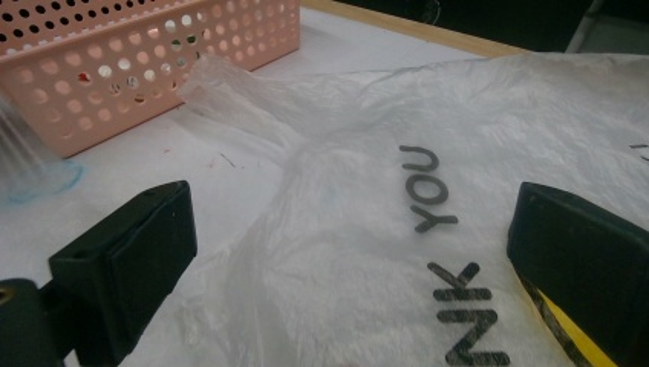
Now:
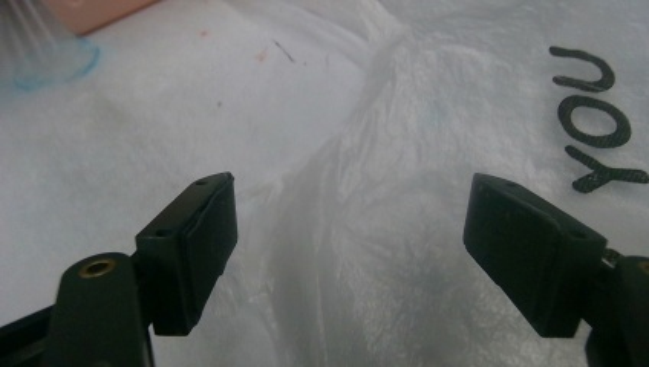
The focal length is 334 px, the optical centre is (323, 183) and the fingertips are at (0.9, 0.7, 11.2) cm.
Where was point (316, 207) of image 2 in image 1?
[252, 258]
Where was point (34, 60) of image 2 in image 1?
[25, 179]
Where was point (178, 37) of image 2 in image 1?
[146, 154]
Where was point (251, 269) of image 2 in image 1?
[210, 309]
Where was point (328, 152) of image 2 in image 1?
[259, 224]
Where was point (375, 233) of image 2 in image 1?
[291, 271]
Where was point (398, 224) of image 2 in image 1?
[306, 264]
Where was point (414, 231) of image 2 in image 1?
[316, 267]
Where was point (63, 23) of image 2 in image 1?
[52, 150]
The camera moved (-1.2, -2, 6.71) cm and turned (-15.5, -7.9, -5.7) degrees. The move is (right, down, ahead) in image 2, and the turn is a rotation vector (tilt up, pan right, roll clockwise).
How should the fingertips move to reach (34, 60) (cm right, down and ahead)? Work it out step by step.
Match in image 1: (25, 179)
Lens distortion: small
With the camera's turn undone = (25, 179) rotated by (15.5, 7.9, 5.7) degrees = (93, 65)
Disparity in x = 93 - 34 = 59 px
Pixels from centre = 93 - 323 = -230 px
Depth = (focal length * move right - pixels from centre * move ahead) / disparity = (334 * (-1.2) - (-230) * 6.71) / 59 = (-400.8 - (-1543.3)) / 59 = 1142.5 / 59 = 19.4 cm
Right of the camera: about -17.0 cm
Down from the camera: about -7.2 cm
Offset = (right, down, depth) - fingertips = (-17.0, -7.2, 19.4) - (0.9, 0.7, 11.2) = (-17.9, -7.9, 8.2) cm
Between the fingers? no
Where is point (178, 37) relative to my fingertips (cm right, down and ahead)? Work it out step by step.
Match in image 1: (146, 154)
Lens distortion: small
With the camera's turn undone = (146, 154) rotated by (15.5, 7.9, 5.7) degrees = (200, 47)
Disparity in x = 200 - 178 = 22 px
Pixels from centre = 200 - 323 = -123 px
Depth = (focal length * move right - pixels from centre * move ahead) / disparity = (334 * (-1.2) - (-123) * 6.71) / 22 = (-400.8 - (-825.33)) / 22 = 424.53 / 22 = 19.3 cm
Right of the camera = (x - centre x) * depth / focal length = (178 - 323) * 19.3 / 334 = -8.4 cm
Down from the camera = (y - centre y) * depth / focal length = (37 - 183) * 19.3 / 334 = -8.4 cm
Offset = (right, down, depth) - fingertips = (-8.4, -8.4, 19.3) - (0.9, 0.7, 11.2) = (-9.3, -9.1, 8.1) cm
Between the fingers? no
